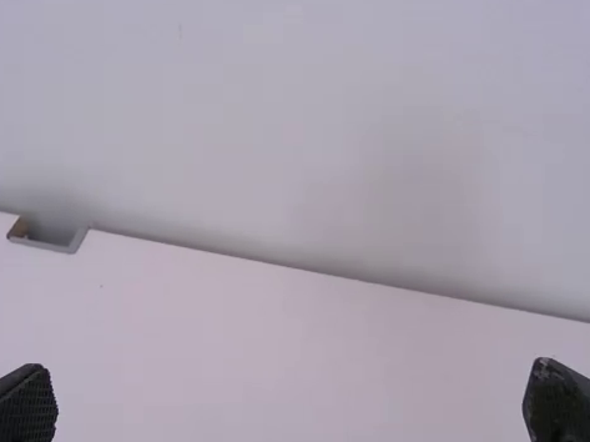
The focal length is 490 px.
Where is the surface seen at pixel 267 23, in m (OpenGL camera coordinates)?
(-0.018, 0.127, -0.310)

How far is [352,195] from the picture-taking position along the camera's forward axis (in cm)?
40.5

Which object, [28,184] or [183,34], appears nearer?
[183,34]

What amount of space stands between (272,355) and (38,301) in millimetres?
195

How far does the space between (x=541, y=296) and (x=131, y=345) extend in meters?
0.37

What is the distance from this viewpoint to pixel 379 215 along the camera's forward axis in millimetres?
417

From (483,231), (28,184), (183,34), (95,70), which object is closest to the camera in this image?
(183,34)

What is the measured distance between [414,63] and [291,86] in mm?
84

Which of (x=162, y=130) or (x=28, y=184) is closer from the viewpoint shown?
(x=162, y=130)

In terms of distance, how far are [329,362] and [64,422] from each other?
0.649 feet

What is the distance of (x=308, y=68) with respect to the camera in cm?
32.9

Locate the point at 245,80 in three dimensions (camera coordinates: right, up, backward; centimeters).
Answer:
(-3.5, 9.9, -34.2)

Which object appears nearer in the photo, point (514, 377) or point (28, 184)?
point (514, 377)

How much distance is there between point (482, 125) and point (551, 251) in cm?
15.0

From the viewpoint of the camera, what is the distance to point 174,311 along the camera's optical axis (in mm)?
405

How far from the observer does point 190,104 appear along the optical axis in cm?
36.2

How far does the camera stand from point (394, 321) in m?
0.43

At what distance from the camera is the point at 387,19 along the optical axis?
0.30 meters

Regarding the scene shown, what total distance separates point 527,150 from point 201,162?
0.816 feet

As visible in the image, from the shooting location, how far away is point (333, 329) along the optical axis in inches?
16.42

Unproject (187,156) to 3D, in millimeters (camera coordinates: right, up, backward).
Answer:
(-88, 53, -399)

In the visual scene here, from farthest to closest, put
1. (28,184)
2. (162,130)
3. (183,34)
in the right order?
(28,184), (162,130), (183,34)

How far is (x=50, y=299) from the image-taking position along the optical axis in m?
0.40
